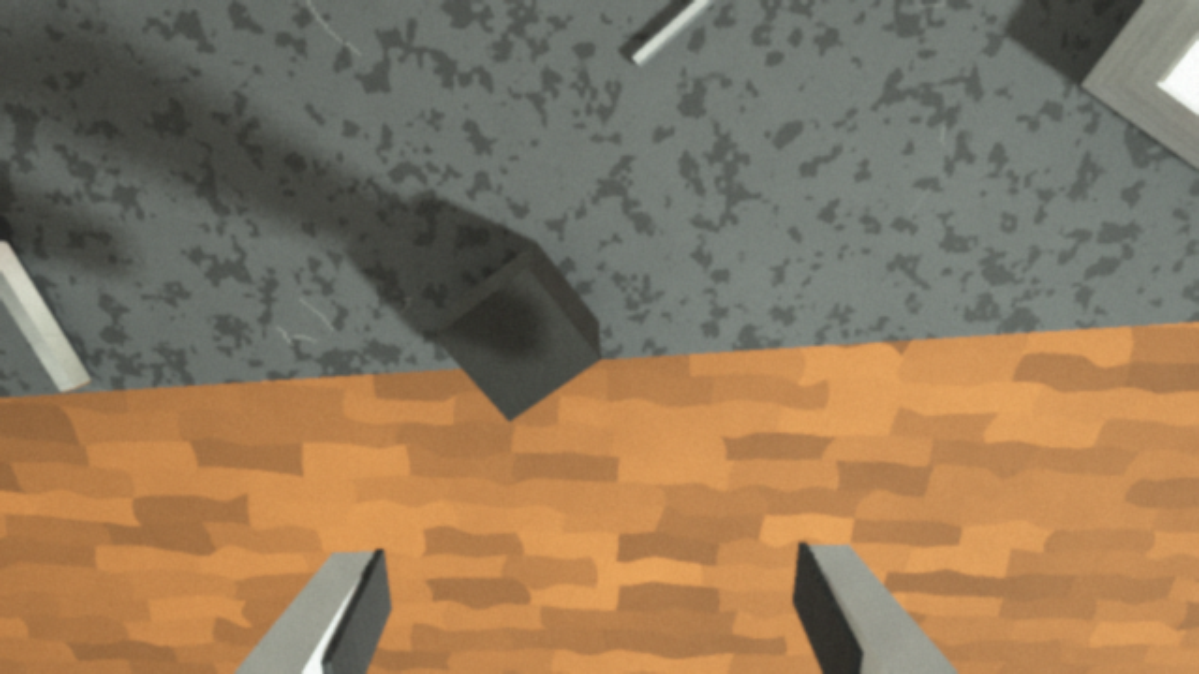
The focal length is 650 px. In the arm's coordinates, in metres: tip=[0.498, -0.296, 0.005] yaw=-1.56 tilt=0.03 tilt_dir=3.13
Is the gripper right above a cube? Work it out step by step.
Cube: at (521, 334)
Where the gripper would land: (590, 380)
Error right in the picture ≈ -0.016 m
Error up in the picture ≈ 0.024 m
Picture right, in the arm's axes = (cos(yaw), sin(yaw)) = (cos(-1.56), sin(-1.56)) = (0.011, -1.000)
Picture up, in the arm's axes = (-sin(yaw), cos(yaw)) = (1.000, 0.011)
Move = error right * picture right + error up * picture up = -0.016 * (0.011, -1.000) + 0.024 * (1.000, 0.011) = (0.024, 0.016) m
Goal = tip + move = (0.498, -0.296) + (0.024, 0.016) = (0.522, -0.280) m
Distance to move = sqrt(0.024^2 + 0.016^2) = 0.029 m
Lined up (within 0.02 m)? 0.029 >= 0.02, so no
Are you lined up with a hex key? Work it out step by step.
Hex key: at (38, 317)
Where the gripper would land: (590, 380)
Error right in the picture ≈ -0.140 m
Error up in the picture ≈ 0.024 m
Picture right, in the arm's axes = (cos(yaw), sin(yaw)) = (cos(-1.56), sin(-1.56)) = (0.011, -1.000)
Picture up, in the arm's axes = (-sin(yaw), cos(yaw)) = (1.000, 0.011)
Move = error right * picture right + error up * picture up = -0.140 * (0.011, -1.000) + 0.024 * (1.000, 0.011) = (0.022, 0.140) m
Goal = tip + move = (0.498, -0.296) + (0.022, 0.140) = (0.520, -0.156) m
Distance to move = sqrt(0.022^2 + 0.140^2) = 0.142 m
Lined up (within 0.02 m)? 0.142 >= 0.02, so no
